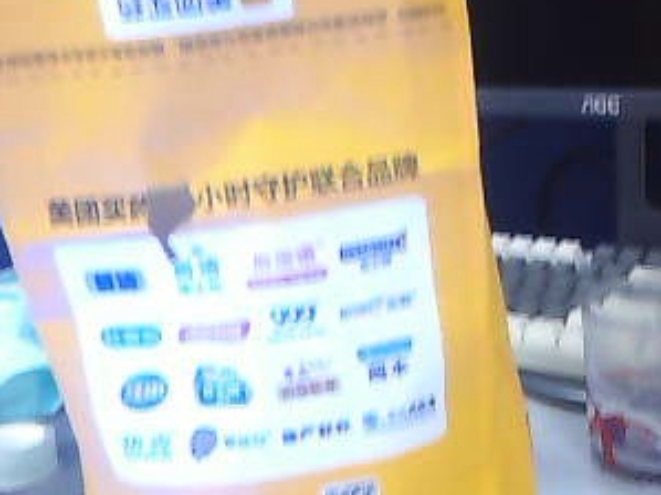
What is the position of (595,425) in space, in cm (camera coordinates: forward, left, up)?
(51.1, -13.8, -9.2)

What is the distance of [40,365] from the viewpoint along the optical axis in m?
0.60

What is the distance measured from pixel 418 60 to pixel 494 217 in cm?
51.9

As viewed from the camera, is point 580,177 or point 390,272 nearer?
point 390,272

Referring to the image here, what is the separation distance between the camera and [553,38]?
1.924 ft

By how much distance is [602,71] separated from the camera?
57.4 centimetres

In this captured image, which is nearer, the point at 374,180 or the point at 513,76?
the point at 374,180

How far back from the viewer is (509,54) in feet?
2.00

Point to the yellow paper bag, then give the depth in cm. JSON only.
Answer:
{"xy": [277, 310], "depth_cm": 31.1}

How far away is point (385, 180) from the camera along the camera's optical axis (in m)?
0.30

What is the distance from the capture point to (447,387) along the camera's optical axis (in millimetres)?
328

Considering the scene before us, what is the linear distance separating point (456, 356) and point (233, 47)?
12.1 centimetres

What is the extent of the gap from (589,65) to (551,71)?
0.080 feet

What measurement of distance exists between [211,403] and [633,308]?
0.36 m

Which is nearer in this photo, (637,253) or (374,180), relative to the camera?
(374,180)

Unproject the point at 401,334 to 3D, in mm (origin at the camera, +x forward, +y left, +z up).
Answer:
(318, -23, -28)

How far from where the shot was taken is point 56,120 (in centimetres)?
29.8

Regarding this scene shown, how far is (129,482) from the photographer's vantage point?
34.0 cm
